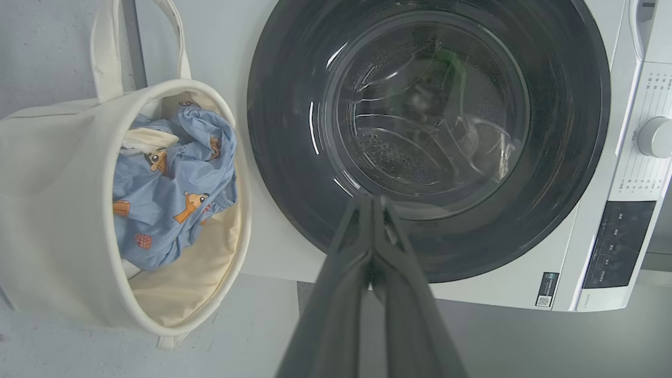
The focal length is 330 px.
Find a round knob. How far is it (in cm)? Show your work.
Position in the image: (661, 134)
Edges: (656, 156), (665, 117)
Size in the image = sqrt((665 - 656)^2 + (156 - 117)^2) = 40 px
Actual size ≈ 5.7 cm
Depth = focal length * actual size / size in the image = 330 * 5.7 / 40 = 47.0 cm
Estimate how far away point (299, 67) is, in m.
0.457
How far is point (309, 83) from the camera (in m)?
0.472
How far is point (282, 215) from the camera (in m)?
0.552
